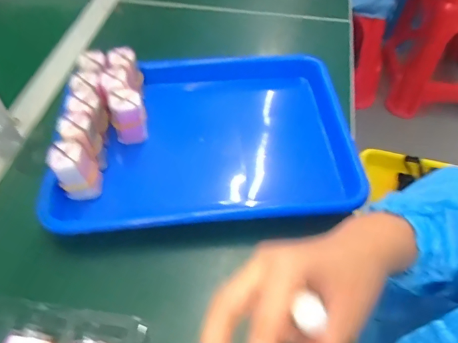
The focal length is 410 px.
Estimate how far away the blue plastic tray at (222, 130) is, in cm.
47.5
